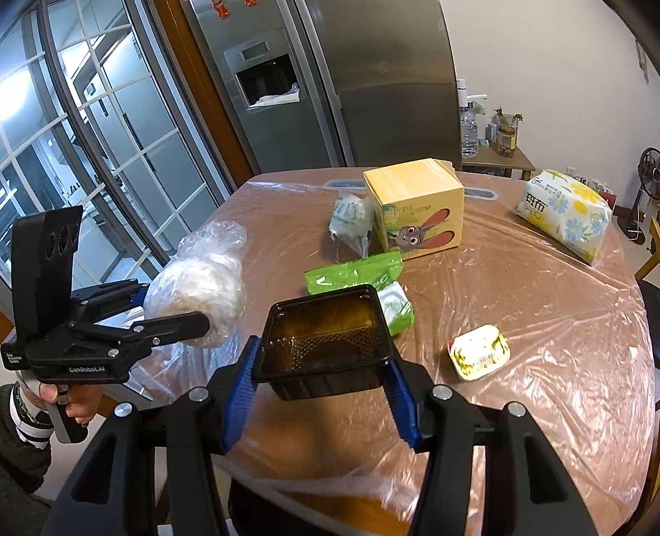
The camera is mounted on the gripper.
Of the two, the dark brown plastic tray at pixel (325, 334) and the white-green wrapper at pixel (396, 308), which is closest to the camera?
dark brown plastic tray
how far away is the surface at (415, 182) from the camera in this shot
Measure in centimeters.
23.5
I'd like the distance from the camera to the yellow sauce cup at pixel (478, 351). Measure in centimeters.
17.1
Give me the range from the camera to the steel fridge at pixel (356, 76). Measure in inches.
28.8
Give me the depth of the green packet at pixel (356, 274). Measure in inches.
9.7
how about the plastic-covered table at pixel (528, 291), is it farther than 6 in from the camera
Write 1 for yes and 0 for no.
1
